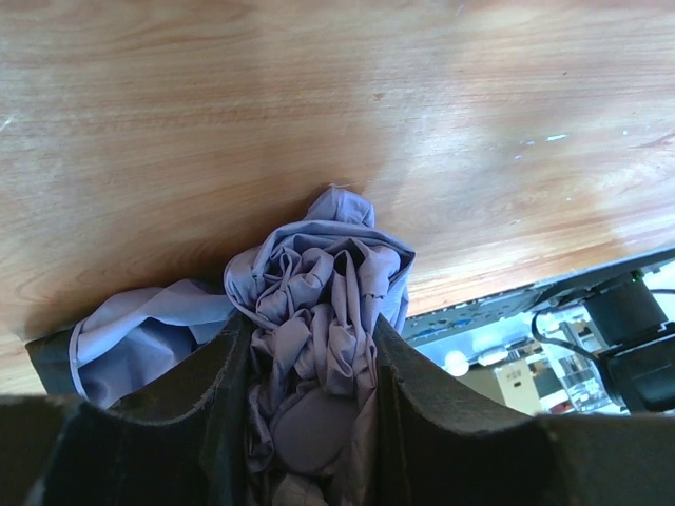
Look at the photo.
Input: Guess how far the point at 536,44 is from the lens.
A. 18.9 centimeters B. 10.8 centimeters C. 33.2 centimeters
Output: B. 10.8 centimeters
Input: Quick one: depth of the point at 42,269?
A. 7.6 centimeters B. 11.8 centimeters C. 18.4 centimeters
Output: B. 11.8 centimeters
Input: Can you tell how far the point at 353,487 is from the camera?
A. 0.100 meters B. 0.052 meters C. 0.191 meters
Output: A. 0.100 meters
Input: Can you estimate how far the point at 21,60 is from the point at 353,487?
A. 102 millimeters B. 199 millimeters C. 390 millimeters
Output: A. 102 millimeters
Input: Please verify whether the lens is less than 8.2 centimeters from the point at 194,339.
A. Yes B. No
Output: B. No
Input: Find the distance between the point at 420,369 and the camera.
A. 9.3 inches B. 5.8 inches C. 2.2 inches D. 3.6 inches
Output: D. 3.6 inches
